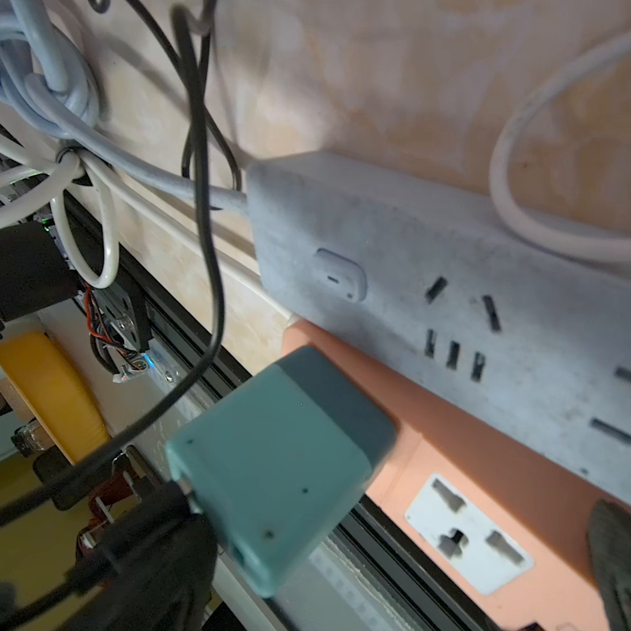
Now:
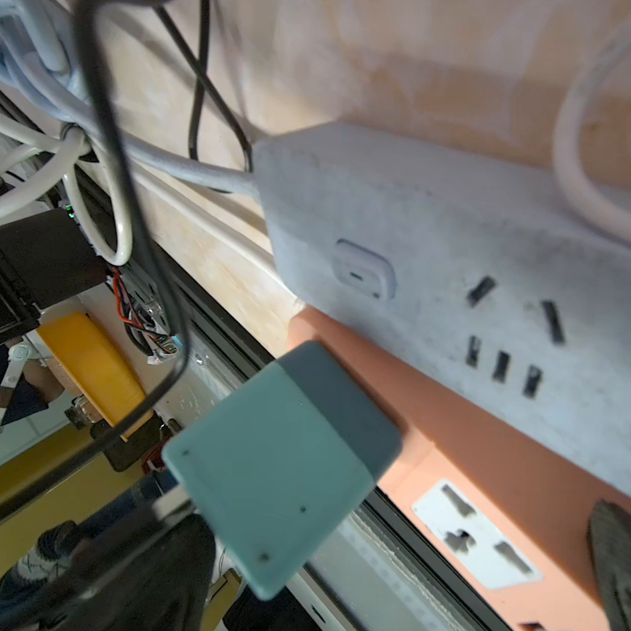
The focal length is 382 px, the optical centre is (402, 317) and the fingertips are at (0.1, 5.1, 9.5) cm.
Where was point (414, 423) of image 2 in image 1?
[403, 417]
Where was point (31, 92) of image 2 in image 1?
[26, 110]
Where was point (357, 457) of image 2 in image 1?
[355, 444]
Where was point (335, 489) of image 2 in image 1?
[335, 474]
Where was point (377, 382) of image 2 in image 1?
[366, 382]
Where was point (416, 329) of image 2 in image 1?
[383, 325]
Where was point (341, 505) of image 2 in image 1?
[342, 490]
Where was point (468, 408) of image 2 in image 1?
[430, 397]
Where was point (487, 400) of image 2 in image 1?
[442, 387]
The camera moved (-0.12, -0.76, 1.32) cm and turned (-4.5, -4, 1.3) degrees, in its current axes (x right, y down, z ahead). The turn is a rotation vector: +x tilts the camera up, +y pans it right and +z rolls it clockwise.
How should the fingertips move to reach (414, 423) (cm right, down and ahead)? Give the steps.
Same point in image 1: (403, 417)
Lens distortion: small
Corrected for the turn = (403, 417) rotated by (4.5, 4, -1.3) degrees = (431, 385)
Parallax in y = 385 - 423 = -38 px
Pixels from centre = 385 - 317 = 68 px
Depth = (focal length * move down - pixels from centre * move ahead) / parallax = (382 * (-0.76) - 68 * 1.32) / (-38) = (-290.32 - 89.76) / (-38) = -380.08 / (-38) = 10.0 cm
Right of the camera ≈ 0.3 cm
Down from the camera ≈ 2.6 cm
From the fingertips = (right, down, depth) - fingertips = (0.3, 2.6, 10.0) - (0.1, 5.1, 9.5) = (0.2, -2.5, 0.5) cm
If I closed now, would that point be between the fingertips? no
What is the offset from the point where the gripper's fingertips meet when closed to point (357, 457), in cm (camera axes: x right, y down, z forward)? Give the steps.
Same point in image 1: (355, 444)
Lens distortion: small
Corrected for the turn = (355, 444) rotated by (4.5, 4, -1.3) degrees = (385, 412)
Parallax in y = 412 - 457 = -45 px
Pixels from centre = 412 - 317 = 95 px
Depth = (focal length * move down - pixels from centre * move ahead) / parallax = (382 * (-0.76) - 95 * 1.32) / (-45) = (-290.32 - 125.4) / (-45) = -415.72 / (-45) = 9.2 cm
Right of the camera ≈ -1.1 cm
Down from the camera ≈ 3.2 cm
From the fingertips = (right, down, depth) - fingertips = (-1.1, 3.2, 9.2) - (0.1, 5.1, 9.5) = (-1.2, -1.9, -0.3) cm
If I closed now, would that point be between the fingertips? no
